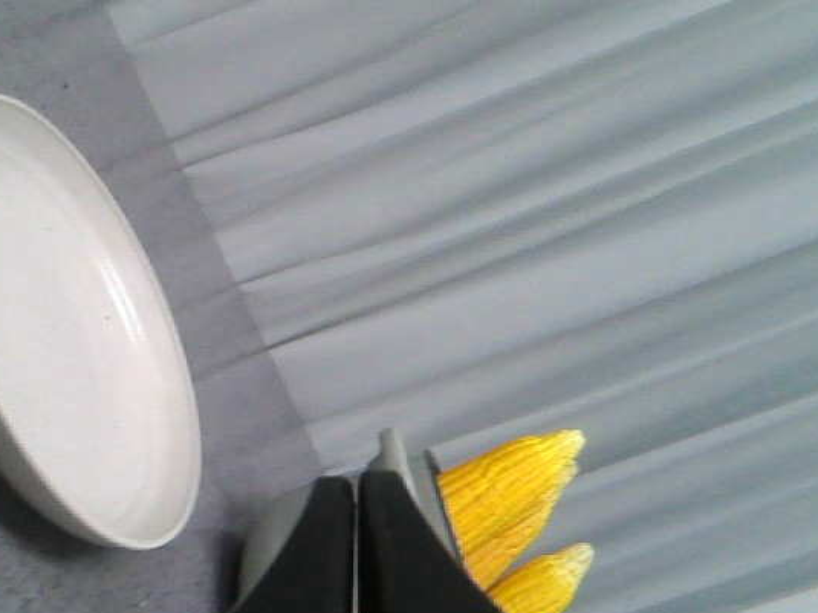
Q1. What is the lateral distance, with direction, from the gripper tips to the white plate in inches? Positive means right.
A1. -4.7

Q2. the depth at the white plate in inches?
A2. 12.3

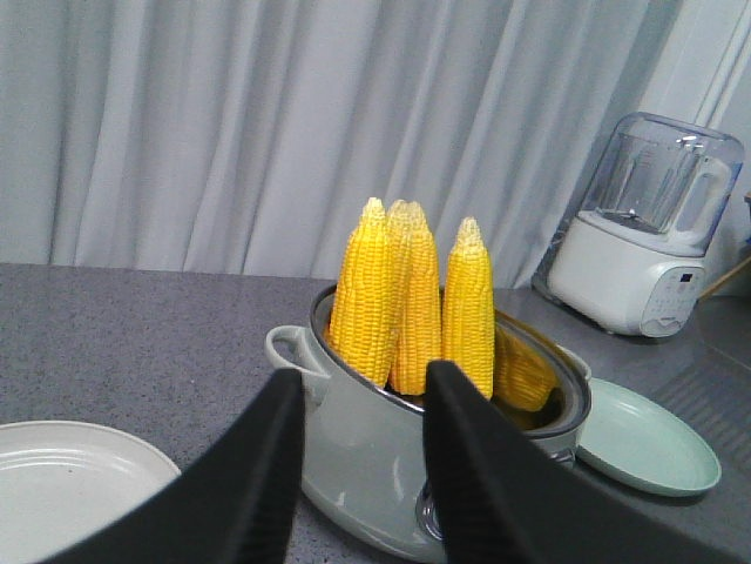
Q3. What is the lateral distance, with direction, from the gripper tips to the white plate at pixel (74,476) in inches? Count right as positive.
A3. -7.8

Q4. the depth at the cob at pixel (467,294) in inches?
A4. 21.1

